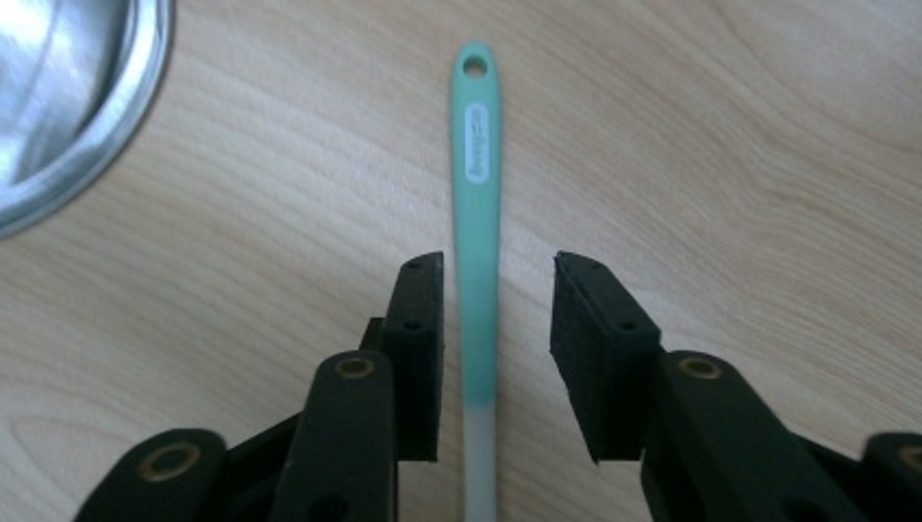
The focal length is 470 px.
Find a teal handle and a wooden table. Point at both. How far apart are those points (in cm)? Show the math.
Teal handle: at (479, 205), depth ≈ 14.2 cm
Wooden table: at (762, 140), depth ≈ 15.1 cm
Offset in the image plane ≈ 9.4 cm
Depth offset = 15.1 − 14.2 = 0.9 cm
Total distance = √(offset in the image plane² + depth offset²) = √(9.4² + 0.9²) = 9.4 cm
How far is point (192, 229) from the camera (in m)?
0.141
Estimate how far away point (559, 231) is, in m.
0.146
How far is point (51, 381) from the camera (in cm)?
13.6
